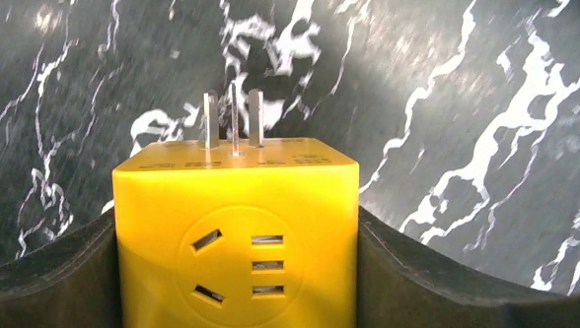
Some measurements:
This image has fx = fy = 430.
Q: Where along the depth axis is the spot at pixel (388, 35), counting from the camera (centimeters)? Answer in JSON.
A: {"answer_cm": 18.5}
Q: Which is nearer in depth, the spot at pixel (323, 145) or the spot at pixel (531, 259)? Answer in JSON.
A: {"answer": "spot at pixel (323, 145)"}
Q: How far off is the spot at pixel (148, 219) from whoever took this picture (centimeters)? Answer in JSON.
A: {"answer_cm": 9.9}
Q: What's the distance to the spot at pixel (461, 295) from the camera position (centimeters)? Answer in JSON.
A: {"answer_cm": 6.6}
